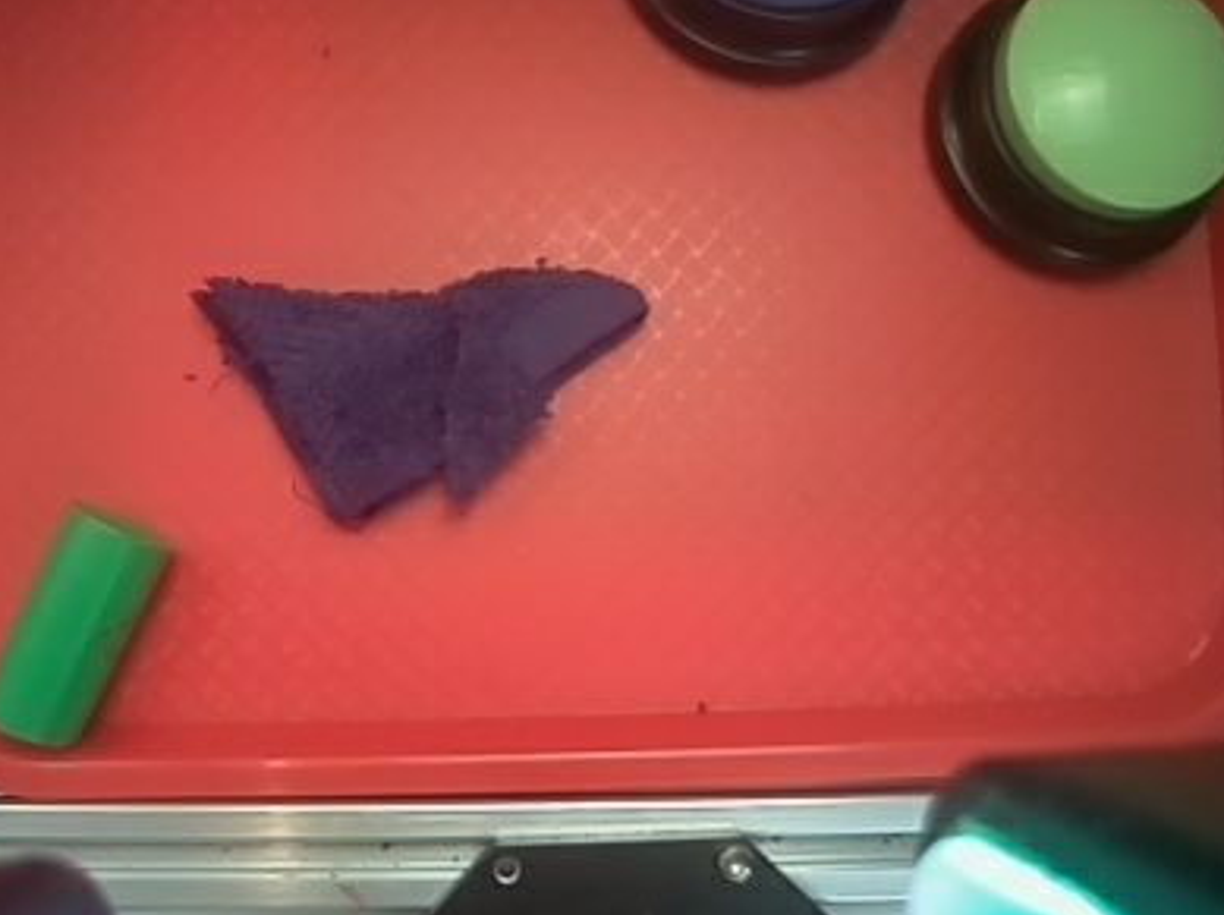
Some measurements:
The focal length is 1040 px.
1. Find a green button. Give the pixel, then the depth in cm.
(1115, 92), 26.6 cm
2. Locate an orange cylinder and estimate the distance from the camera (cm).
I can't see the orange cylinder here.
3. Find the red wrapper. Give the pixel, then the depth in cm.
I can't find the red wrapper in this picture.
